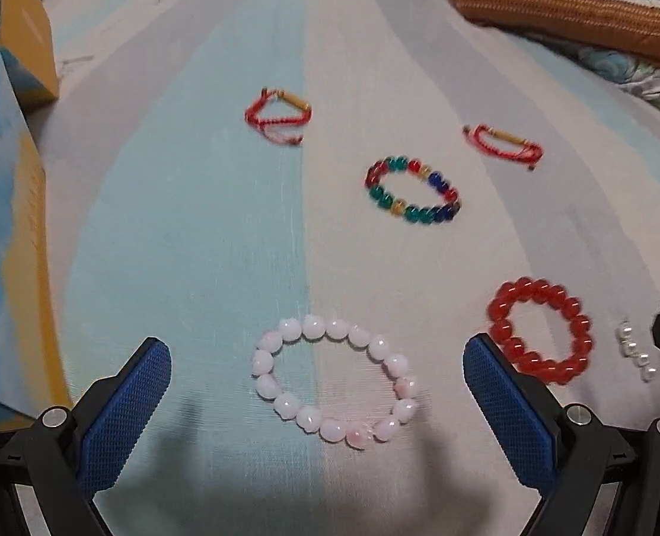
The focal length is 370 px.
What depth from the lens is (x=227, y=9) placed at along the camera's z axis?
52.1 centimetres

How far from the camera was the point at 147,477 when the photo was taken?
131 mm

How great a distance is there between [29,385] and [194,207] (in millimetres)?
149

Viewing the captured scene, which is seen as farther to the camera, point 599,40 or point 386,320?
point 599,40

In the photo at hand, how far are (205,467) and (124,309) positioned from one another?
0.095m

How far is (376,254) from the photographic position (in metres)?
0.213

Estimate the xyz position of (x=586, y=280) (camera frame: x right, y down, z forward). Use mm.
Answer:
(186, 12, 218)

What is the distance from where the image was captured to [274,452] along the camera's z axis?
147 mm

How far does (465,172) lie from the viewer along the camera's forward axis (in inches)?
10.49

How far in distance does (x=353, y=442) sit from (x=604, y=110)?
62.3cm

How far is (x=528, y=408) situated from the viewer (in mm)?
74

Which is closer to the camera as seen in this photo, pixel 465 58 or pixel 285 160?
pixel 285 160

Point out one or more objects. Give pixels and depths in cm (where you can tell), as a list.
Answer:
- pale pink bead bracelet (337, 381)
- bed sheet (212, 209): 22.0 cm

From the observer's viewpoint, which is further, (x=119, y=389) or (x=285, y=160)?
(x=285, y=160)

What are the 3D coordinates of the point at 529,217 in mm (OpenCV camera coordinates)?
(152, -36, 246)

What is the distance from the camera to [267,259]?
204 millimetres

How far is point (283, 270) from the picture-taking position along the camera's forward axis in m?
0.200

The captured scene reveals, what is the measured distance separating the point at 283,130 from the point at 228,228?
110mm
